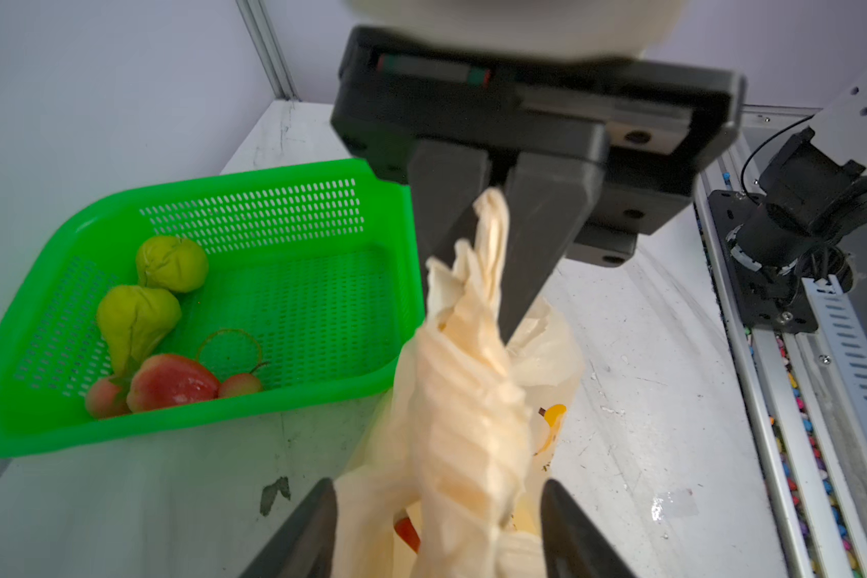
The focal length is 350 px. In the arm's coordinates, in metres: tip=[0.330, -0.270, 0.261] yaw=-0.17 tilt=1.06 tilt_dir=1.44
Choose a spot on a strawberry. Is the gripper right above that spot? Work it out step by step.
Strawberry: pixel (172, 381)
Going straight down, the gripper lands at: (459, 537)
Offset right in the image ~ -0.263 m
Offset up in the image ~ 0.117 m
Image right, in the arm's axes = (cos(yaw), sin(yaw)) = (cos(-0.17), sin(-0.17)) = (0.986, -0.169)
Image up, in the arm's axes = (-sin(yaw), cos(yaw)) = (0.169, 0.986)
Move = offset right * image right + offset up * image up = -0.263 * (0.986, -0.169) + 0.117 * (0.169, 0.986) = (-0.240, 0.160) m
Goal = tip + move = (0.330, -0.270) + (-0.240, 0.160) = (0.090, -0.110) m
Distance to move = sqrt((-0.240)**2 + 0.160**2) = 0.288 m
Lined up (within 0.02 m)? 0.288 >= 0.02, so no
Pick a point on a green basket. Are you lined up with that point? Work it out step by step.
Green basket: pixel (288, 223)
Going straight down, the gripper lands at: (459, 537)
Offset right in the image ~ -0.199 m
Offset up in the image ~ 0.310 m
Image right, in the arm's axes = (cos(yaw), sin(yaw)) = (cos(-0.17), sin(-0.17)) = (0.986, -0.169)
Image up, in the arm's axes = (-sin(yaw), cos(yaw)) = (0.169, 0.986)
Move = offset right * image right + offset up * image up = -0.199 * (0.986, -0.169) + 0.310 * (0.169, 0.986) = (-0.144, 0.339) m
Goal = tip + move = (0.330, -0.270) + (-0.144, 0.339) = (0.186, 0.069) m
Distance to move = sqrt((-0.144)**2 + 0.339**2) = 0.368 m
Lined up (within 0.02 m)? 0.368 >= 0.02, so no
